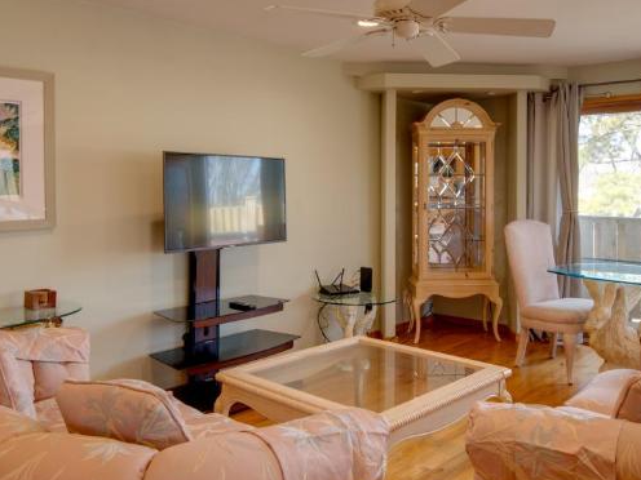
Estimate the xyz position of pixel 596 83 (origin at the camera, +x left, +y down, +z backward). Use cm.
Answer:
(-230, -131, -497)

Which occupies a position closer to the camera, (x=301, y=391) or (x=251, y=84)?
(x=301, y=391)

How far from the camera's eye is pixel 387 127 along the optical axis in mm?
5161

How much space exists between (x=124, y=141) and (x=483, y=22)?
2207mm

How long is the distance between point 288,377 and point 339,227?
2325 millimetres

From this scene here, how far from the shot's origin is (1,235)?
3.30m

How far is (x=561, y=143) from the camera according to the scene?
203 inches

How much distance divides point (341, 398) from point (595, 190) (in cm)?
349

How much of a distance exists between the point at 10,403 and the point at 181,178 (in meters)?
1.78

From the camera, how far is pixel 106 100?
12.0 ft

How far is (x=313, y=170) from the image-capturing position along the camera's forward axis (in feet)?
16.1

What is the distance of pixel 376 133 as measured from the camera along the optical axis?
17.8ft

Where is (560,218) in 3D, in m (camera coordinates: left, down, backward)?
(-2.05, -0.19, -5.21)

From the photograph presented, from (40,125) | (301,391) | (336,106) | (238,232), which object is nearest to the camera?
(301,391)

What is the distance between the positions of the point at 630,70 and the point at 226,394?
159 inches

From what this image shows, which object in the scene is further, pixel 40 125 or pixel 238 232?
pixel 238 232

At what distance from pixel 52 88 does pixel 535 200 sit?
376 cm

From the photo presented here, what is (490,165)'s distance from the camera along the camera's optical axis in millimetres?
5226

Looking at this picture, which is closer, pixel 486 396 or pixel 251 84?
pixel 486 396

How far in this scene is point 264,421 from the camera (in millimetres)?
3658

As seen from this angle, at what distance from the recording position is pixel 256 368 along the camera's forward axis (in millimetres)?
2999

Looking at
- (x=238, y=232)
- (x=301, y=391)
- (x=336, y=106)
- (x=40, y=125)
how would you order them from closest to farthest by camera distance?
(x=301, y=391) < (x=40, y=125) < (x=238, y=232) < (x=336, y=106)

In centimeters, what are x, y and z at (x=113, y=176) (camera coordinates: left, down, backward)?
(118, -38, -372)
